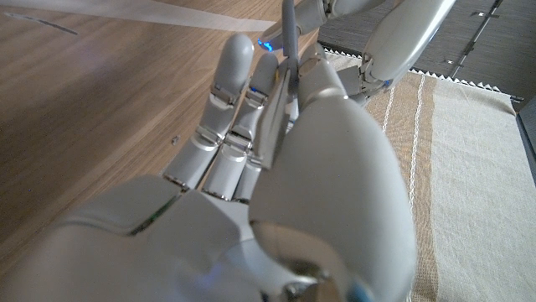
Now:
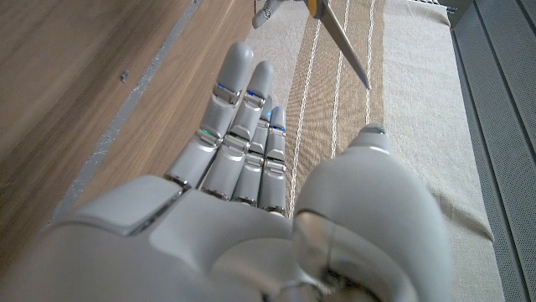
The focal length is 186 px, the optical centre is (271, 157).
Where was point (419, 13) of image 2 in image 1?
[475, 98]
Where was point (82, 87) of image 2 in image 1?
[138, 151]
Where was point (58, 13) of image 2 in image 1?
[137, 97]
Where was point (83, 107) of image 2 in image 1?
[133, 167]
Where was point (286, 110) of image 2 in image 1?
hidden
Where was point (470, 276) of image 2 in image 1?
out of view
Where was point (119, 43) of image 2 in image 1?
[178, 114]
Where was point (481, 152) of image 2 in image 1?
out of view
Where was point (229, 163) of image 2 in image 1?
moved
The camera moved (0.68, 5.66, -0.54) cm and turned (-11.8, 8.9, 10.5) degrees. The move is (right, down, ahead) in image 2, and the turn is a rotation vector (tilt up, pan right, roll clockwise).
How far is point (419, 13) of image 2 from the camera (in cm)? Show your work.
In image 1: (475, 98)
Lens distortion: small, but non-square pixels can throw off triangulation
Depth by eye ≈ 85.1 cm
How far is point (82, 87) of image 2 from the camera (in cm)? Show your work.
In image 1: (138, 151)
Lens distortion: small, but non-square pixels can throw off triangulation
Depth by eye ≈ 22.0 cm
